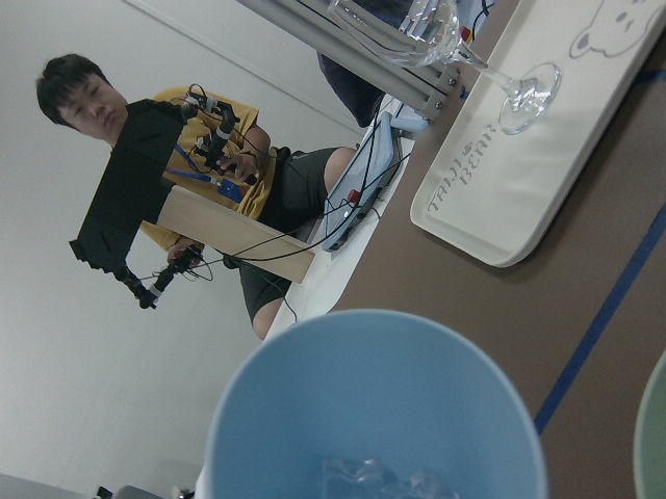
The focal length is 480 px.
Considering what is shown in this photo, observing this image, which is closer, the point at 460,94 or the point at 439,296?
the point at 439,296

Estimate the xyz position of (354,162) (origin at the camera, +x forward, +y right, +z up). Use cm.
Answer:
(117.6, 5.0, 21.8)

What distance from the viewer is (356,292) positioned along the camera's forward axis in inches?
24.70

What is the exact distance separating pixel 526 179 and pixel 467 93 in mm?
214

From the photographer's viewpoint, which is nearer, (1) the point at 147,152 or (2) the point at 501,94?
(2) the point at 501,94

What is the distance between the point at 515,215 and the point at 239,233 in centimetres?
92.2

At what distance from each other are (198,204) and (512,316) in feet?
3.196

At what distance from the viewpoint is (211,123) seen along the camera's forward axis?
1.483m

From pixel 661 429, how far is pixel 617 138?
21.7cm

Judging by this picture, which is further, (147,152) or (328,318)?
(147,152)

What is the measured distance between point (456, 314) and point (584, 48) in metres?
0.244

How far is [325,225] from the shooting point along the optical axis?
3.831 feet

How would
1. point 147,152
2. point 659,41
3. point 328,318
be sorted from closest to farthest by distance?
point 328,318, point 659,41, point 147,152

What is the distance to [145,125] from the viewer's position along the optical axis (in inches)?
44.31

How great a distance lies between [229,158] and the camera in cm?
132.8

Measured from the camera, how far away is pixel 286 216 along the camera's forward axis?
61.83 inches

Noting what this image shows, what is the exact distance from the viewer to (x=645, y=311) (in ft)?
0.839

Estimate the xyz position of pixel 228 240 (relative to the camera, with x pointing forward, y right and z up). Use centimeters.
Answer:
(122.4, -26.6, 3.0)

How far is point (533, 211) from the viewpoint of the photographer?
0.370m

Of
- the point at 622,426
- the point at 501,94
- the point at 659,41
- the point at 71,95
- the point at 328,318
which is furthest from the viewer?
the point at 71,95

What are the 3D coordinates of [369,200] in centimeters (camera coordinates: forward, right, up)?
(99.9, 7.5, 10.8)

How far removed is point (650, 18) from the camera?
0.339 meters

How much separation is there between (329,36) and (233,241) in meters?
0.743
